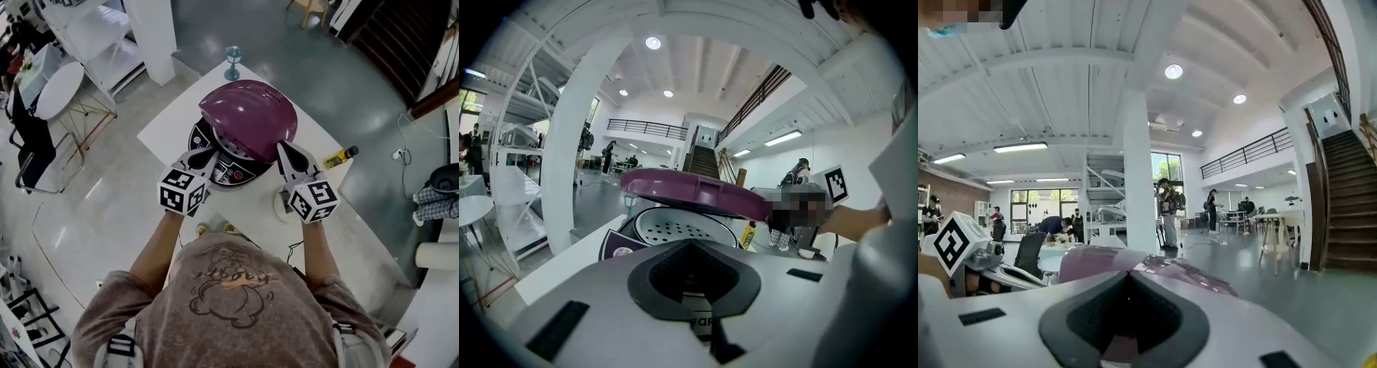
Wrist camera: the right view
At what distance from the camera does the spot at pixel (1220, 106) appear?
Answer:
6.46 m
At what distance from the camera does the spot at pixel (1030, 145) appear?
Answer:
2.21 m
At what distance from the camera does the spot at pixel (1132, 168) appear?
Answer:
1.47 m
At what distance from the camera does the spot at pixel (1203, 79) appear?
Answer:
4.97 m
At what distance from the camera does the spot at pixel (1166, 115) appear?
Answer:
6.65 m
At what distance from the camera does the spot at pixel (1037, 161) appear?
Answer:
3.62 m
